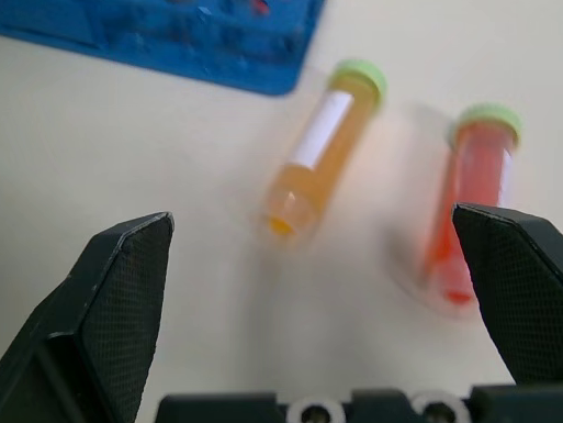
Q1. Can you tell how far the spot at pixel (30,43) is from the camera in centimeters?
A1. ~26.8 cm

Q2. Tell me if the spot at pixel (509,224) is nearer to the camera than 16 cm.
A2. yes

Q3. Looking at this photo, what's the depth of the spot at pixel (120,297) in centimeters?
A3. ~7.2 cm

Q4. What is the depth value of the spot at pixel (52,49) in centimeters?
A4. ~26.5 cm

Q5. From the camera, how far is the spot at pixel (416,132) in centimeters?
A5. ~24.5 cm

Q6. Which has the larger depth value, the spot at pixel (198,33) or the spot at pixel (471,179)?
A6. the spot at pixel (198,33)

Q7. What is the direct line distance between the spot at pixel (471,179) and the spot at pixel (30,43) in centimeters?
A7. ~26.8 cm

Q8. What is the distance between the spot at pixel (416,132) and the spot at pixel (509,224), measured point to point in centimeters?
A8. ~17.4 cm

